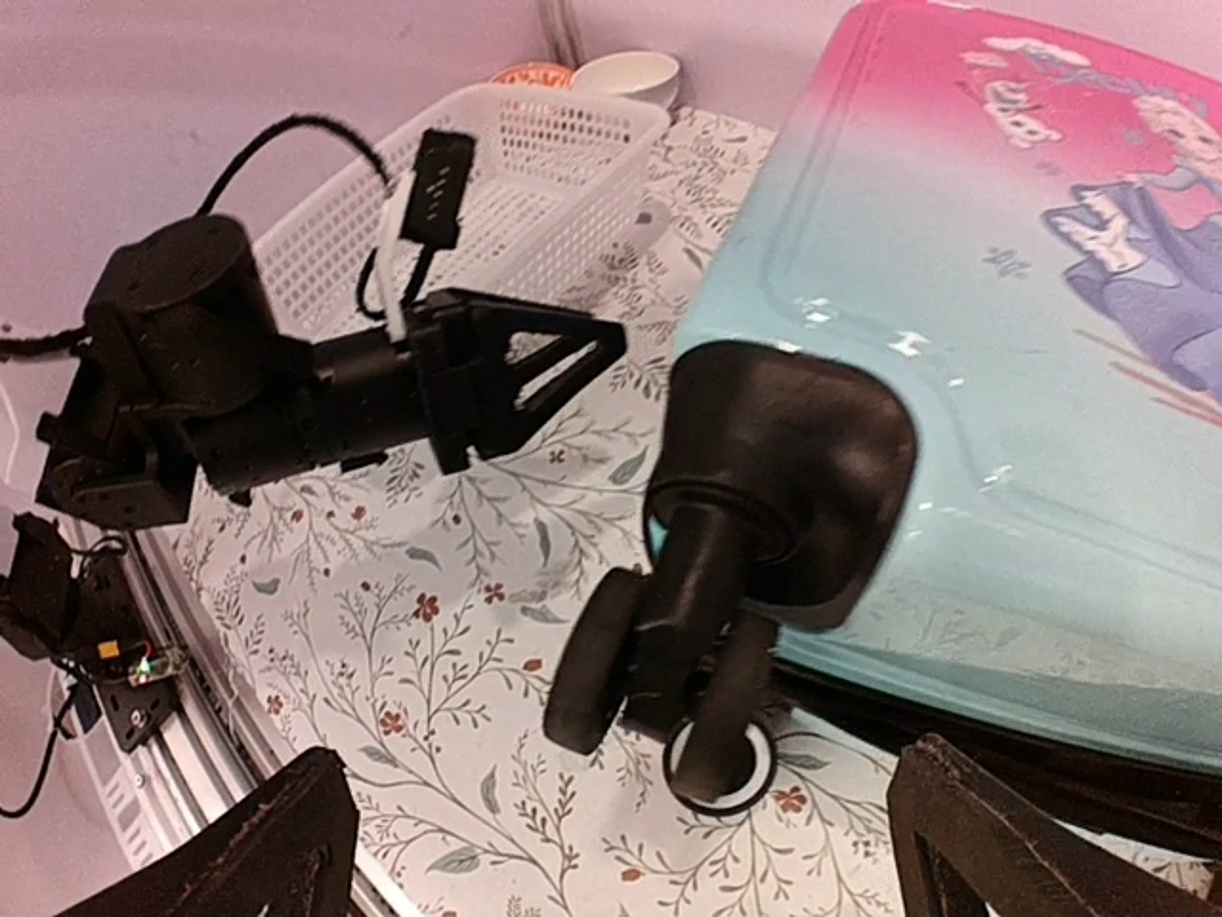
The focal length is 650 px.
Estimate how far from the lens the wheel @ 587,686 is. 15.1 cm or so.
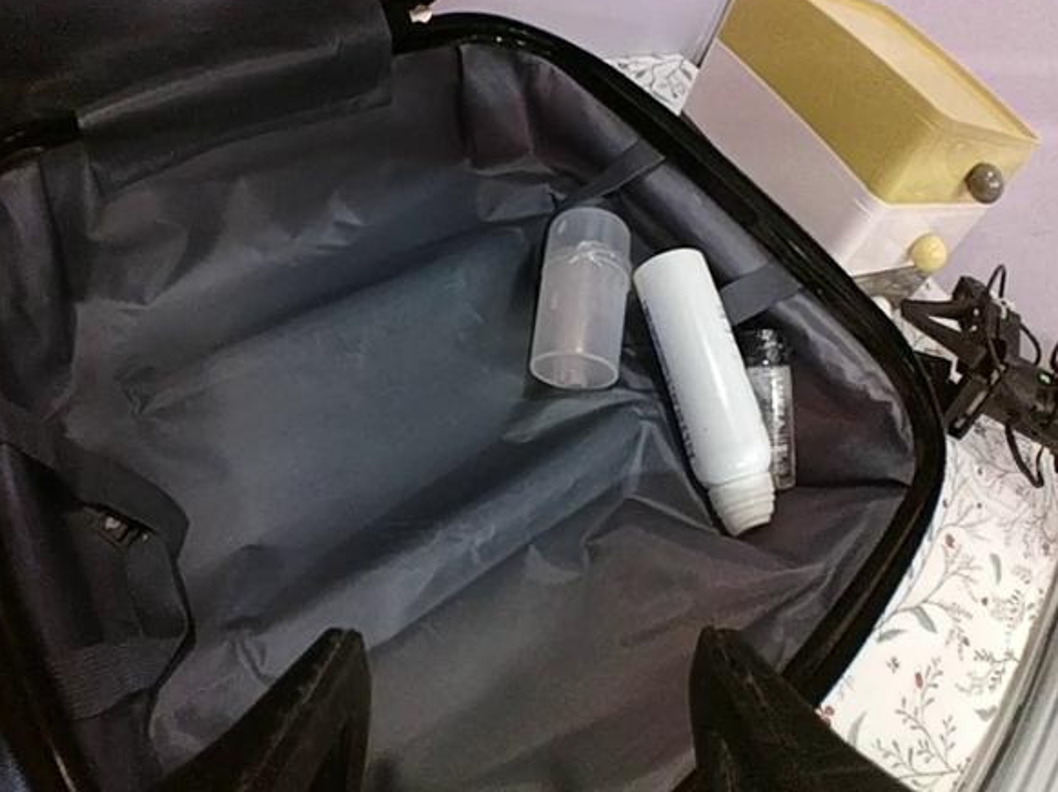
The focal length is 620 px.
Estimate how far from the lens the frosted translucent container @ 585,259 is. 34.1 cm or so.
